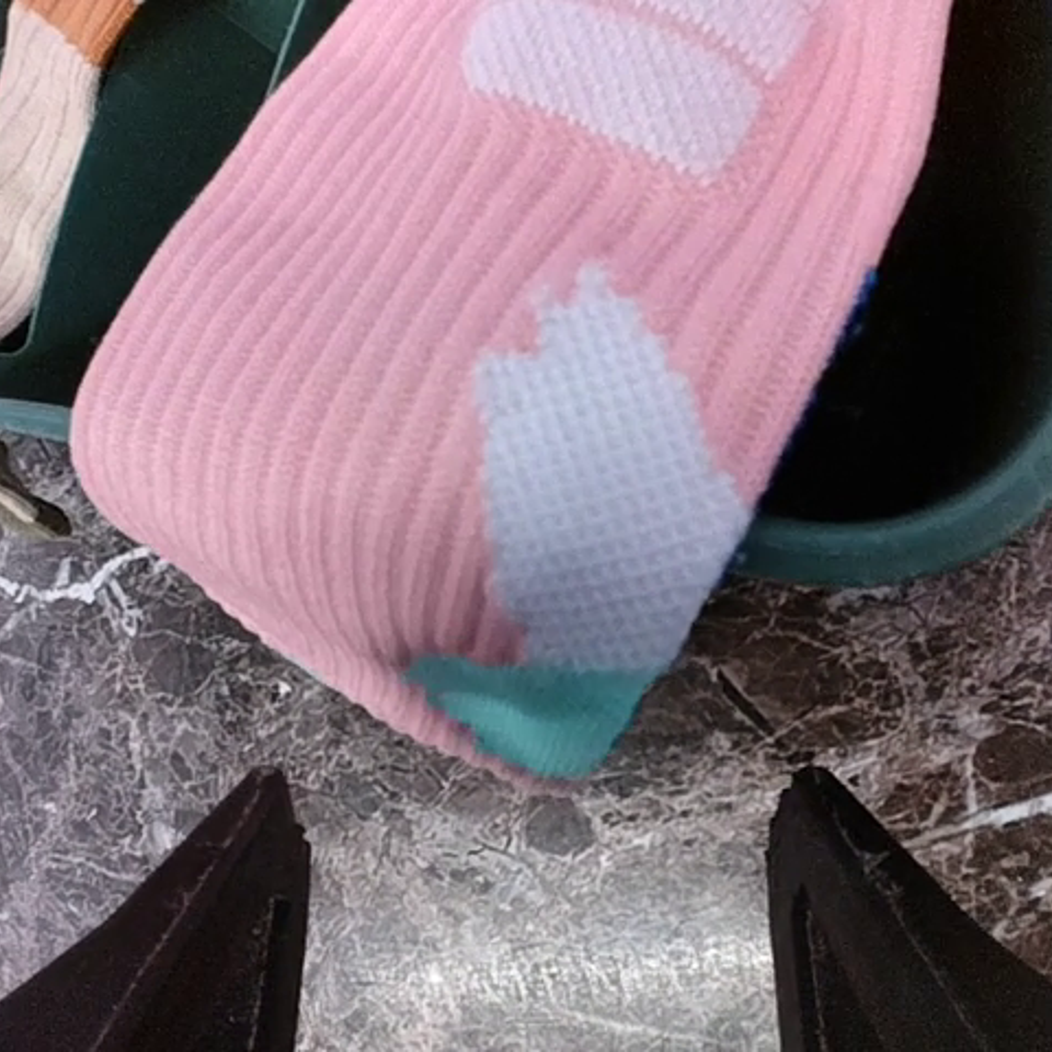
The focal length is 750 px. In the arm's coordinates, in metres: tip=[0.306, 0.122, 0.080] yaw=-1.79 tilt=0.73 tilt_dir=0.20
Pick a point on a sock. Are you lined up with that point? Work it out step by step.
Sock: at (450, 393)
Going straight down, the gripper lands at: (667, 691)
Gap right in the image ≈ -0.003 m
Gap up in the image ≈ 0.041 m
Image right, in the arm's axes = (cos(yaw), sin(yaw)) = (cos(-1.79), sin(-1.79)) = (-0.217, -0.976)
Image up, in the arm's axes = (-sin(yaw), cos(yaw)) = (0.976, -0.217)
Move = gap right * image right + gap up * image up = -0.003 * (-0.217, -0.976) + 0.041 * (0.976, -0.217) = (0.041, -0.006) m
New position = tip + move = (0.306, 0.122) + (0.041, -0.006) = (0.347, 0.116) m
Length of the move = sqrt(0.041^2 + (-0.006)^2) = 0.041 m
Lined up (within 0.02 m)? 0.041 >= 0.02, so no
